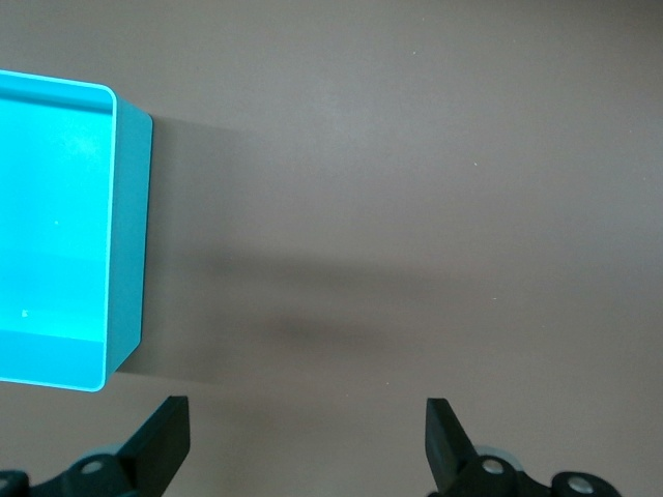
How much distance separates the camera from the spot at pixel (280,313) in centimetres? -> 52.8 cm
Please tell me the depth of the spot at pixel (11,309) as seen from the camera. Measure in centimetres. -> 52.8 cm
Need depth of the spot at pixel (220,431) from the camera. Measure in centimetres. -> 55.9 cm
